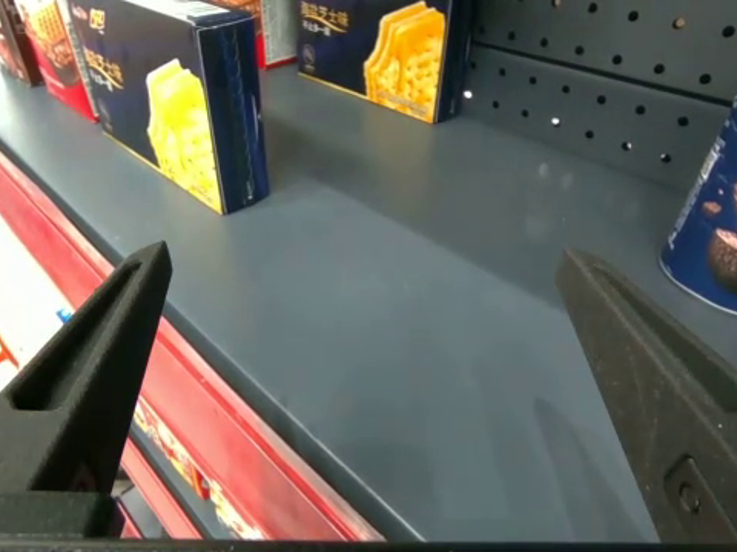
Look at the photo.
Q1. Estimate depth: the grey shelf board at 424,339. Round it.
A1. 23 centimeters

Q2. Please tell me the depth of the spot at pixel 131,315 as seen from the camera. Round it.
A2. 10 centimeters

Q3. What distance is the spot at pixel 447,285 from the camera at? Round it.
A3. 25 centimeters

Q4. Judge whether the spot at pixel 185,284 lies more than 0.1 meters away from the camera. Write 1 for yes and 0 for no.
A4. 1

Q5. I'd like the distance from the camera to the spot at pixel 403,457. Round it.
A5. 19 centimeters

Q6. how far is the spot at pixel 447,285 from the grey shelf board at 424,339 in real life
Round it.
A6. 4 centimeters

